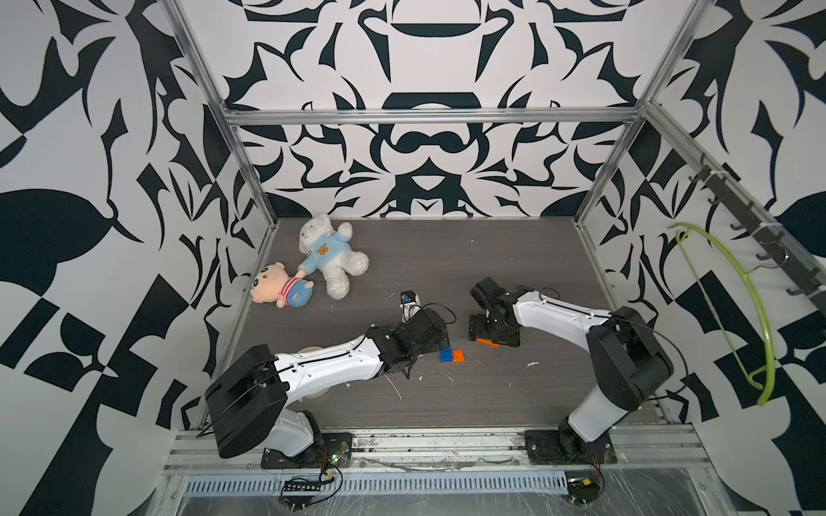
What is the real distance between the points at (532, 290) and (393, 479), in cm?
51.4
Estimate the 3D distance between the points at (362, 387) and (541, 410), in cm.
45.7
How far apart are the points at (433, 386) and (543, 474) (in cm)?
30.4
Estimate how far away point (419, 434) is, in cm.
78.5
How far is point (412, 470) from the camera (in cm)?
72.8
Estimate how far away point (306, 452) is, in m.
0.64
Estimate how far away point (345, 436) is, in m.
0.76
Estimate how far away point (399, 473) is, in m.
0.73
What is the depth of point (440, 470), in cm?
73.1
